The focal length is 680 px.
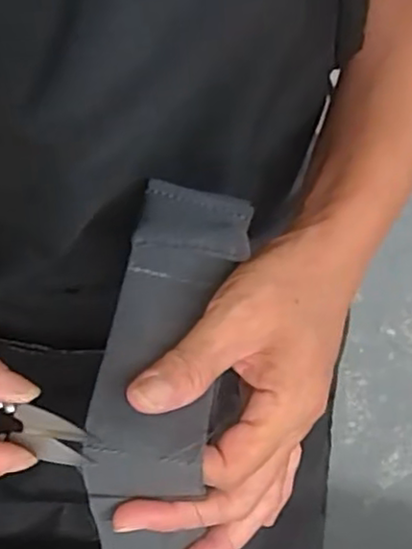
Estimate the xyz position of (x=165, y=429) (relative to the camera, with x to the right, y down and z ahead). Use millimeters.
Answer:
(-15, 58, 245)

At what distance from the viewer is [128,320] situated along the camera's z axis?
0.898 ft

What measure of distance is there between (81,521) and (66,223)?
0.337 meters

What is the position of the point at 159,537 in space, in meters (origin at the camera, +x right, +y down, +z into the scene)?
(-0.019, 0.110, 0.268)

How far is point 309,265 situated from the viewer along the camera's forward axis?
264mm

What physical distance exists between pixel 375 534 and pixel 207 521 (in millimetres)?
1011

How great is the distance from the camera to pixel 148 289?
0.281 m

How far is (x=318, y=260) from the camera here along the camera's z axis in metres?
0.267

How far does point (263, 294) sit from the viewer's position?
25.4cm

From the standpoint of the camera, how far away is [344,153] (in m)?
0.302

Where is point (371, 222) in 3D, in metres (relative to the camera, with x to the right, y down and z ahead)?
(0.066, -0.019, 0.285)

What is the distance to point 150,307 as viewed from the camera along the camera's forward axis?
278mm

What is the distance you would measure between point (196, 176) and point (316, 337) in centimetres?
9.5

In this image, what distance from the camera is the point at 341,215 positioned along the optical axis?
0.281 metres

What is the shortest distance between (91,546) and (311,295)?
369mm

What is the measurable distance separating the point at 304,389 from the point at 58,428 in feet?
0.306

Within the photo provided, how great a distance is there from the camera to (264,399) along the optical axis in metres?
0.249
